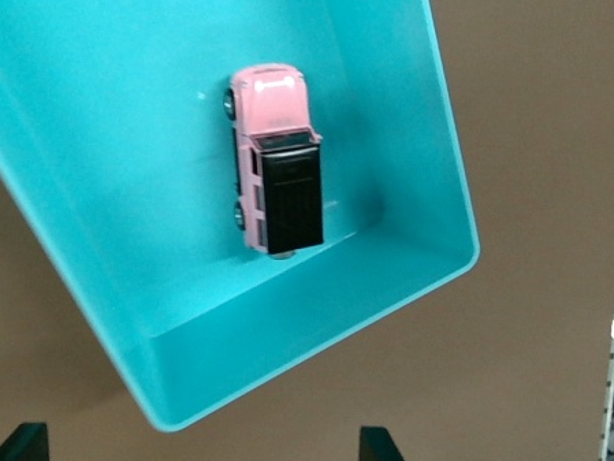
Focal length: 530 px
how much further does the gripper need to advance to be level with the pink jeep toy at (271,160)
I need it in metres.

Looks like 0.188 m.

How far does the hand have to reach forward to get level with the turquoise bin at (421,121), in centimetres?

18.3 cm from the fingertips.

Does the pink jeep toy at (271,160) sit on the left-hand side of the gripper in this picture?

No

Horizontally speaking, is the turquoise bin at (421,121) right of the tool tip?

Yes

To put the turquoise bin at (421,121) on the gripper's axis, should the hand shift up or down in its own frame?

It's up.

